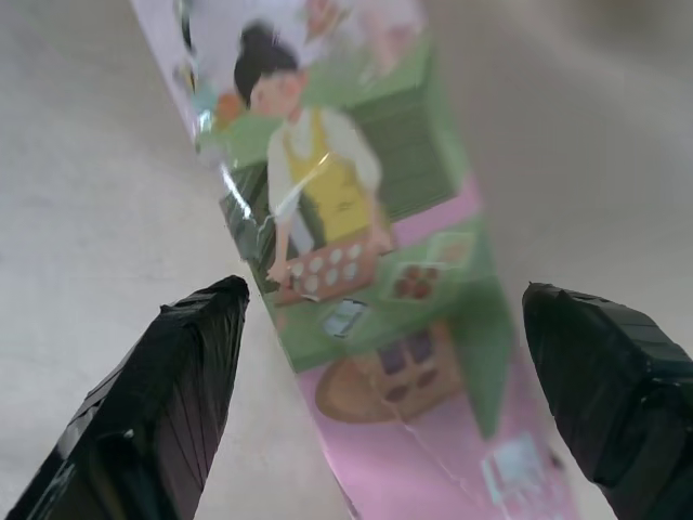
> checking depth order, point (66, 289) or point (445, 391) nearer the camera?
point (445, 391)
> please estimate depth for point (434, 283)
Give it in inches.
3.7
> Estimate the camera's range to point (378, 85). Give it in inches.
3.2
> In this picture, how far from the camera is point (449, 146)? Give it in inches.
3.5
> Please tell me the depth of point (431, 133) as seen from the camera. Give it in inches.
3.4
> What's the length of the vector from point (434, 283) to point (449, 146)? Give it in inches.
1.1
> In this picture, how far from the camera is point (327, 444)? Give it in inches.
3.9
